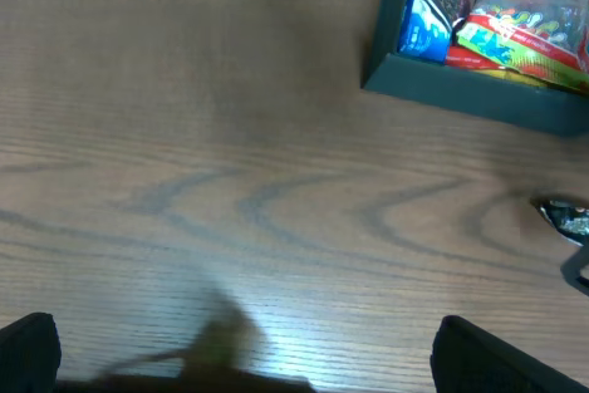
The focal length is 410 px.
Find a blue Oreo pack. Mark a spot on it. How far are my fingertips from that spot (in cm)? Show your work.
Where the fingertips would meet: at (237, 336), depth: about 9.5 cm
Blue Oreo pack: at (435, 3), depth: about 31.1 cm
Forward = object depth - fingertip depth = 31.1 - 9.5 = 21.6 cm
Right of the fingertips: about 15.0 cm
Down from the fingertips: about -17.9 cm
Distance = sqrt(forward^2 + right^2 + down^2) = sqrt(21.6^2 + 15.0^2 + (-17.9)^2) = 31.8 cm
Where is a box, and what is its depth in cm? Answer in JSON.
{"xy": [549, 111], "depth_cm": 34.3}
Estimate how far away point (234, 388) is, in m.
0.368
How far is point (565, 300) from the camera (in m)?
0.370
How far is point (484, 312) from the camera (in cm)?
37.1
